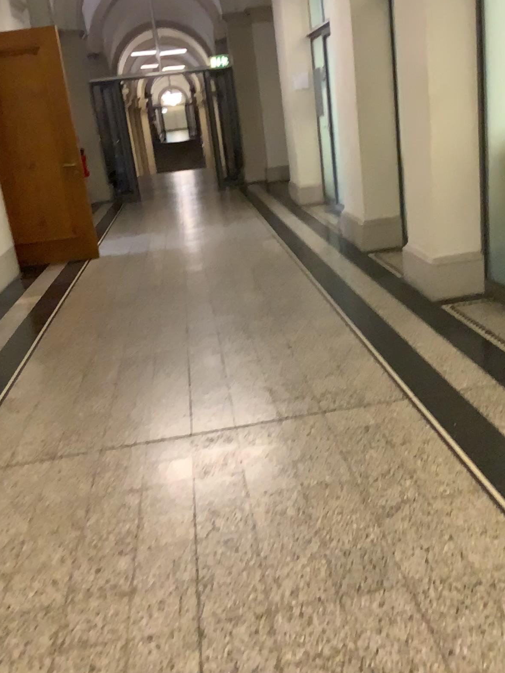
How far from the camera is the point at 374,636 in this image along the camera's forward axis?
72.2 inches

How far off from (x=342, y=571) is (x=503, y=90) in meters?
3.09

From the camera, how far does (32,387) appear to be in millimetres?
3927

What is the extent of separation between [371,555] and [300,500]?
16.0 inches

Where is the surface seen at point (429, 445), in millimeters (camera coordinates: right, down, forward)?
(711, 438, 2753)

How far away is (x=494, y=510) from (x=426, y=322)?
1.99 meters

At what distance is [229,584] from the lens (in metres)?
2.11

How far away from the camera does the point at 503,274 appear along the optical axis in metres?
4.19

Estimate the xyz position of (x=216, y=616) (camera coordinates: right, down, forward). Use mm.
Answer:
(-101, 795, 1983)

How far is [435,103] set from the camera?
165 inches

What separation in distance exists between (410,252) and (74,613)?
3.41m

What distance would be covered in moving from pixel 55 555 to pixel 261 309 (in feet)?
8.82

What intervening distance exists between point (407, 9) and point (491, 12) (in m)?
0.50

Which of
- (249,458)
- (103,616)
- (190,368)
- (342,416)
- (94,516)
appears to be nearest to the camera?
(103,616)

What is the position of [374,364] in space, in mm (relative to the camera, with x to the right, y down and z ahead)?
(649, 150, 3632)

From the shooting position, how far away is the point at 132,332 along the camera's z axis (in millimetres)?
4676

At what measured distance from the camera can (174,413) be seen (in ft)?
11.1

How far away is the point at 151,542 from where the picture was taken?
2.36 metres

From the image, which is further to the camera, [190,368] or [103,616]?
[190,368]

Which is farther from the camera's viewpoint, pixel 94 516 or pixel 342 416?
pixel 342 416

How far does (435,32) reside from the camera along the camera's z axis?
160 inches

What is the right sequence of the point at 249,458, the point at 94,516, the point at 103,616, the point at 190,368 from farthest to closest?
the point at 190,368, the point at 249,458, the point at 94,516, the point at 103,616
